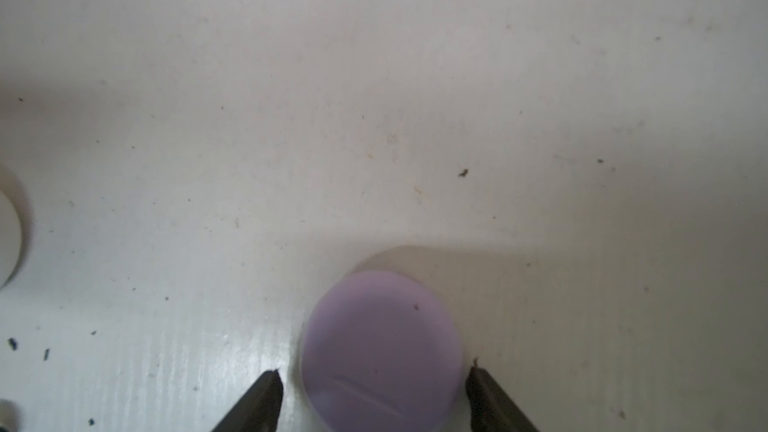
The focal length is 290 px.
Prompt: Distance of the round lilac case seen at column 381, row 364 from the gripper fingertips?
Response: 0.5 inches

